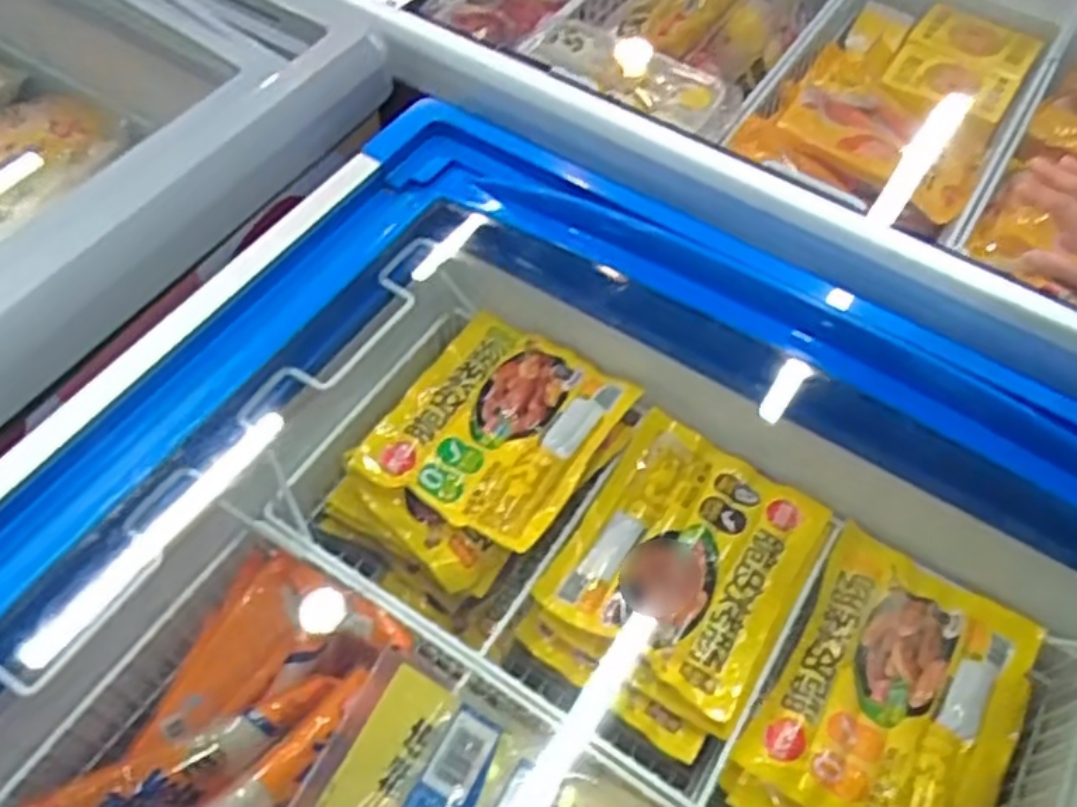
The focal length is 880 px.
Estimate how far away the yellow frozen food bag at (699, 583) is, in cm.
72.2
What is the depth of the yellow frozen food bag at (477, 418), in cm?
76.1
